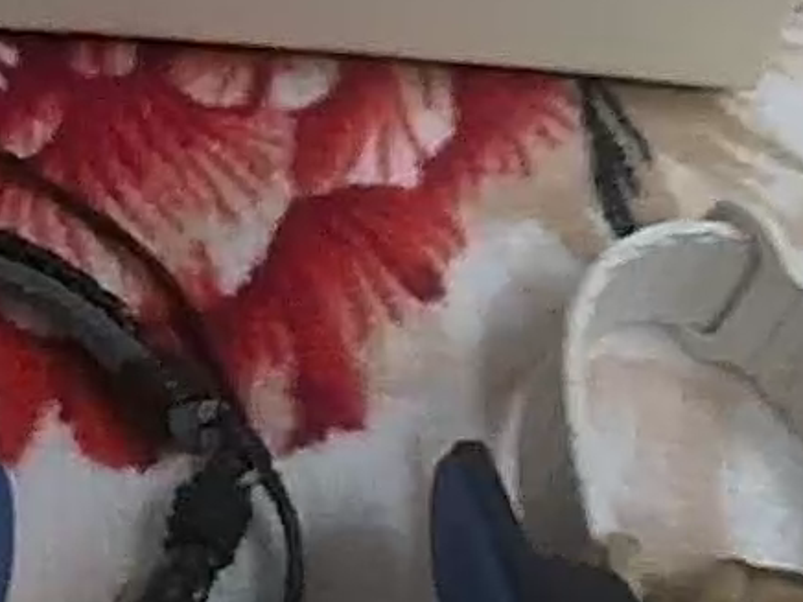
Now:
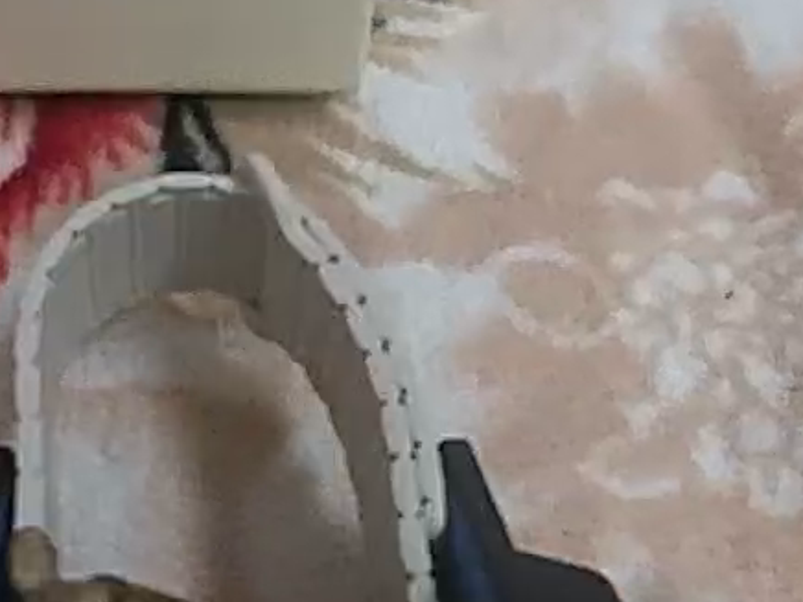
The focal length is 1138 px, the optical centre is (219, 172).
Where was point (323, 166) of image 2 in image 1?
[720, 156]
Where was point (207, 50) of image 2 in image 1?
[624, 38]
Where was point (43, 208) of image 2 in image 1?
[486, 180]
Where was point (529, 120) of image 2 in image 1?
out of view
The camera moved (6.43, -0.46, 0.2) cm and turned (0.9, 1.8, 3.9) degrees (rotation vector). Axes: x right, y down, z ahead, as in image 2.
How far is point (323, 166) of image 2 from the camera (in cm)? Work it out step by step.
In image 1: (720, 156)
Lens distortion: too large to triangulate
Depth ≈ 18.2 cm
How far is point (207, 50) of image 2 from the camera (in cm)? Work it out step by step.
In image 1: (624, 38)
Lens distortion: too large to triangulate
Depth ≈ 17.7 cm
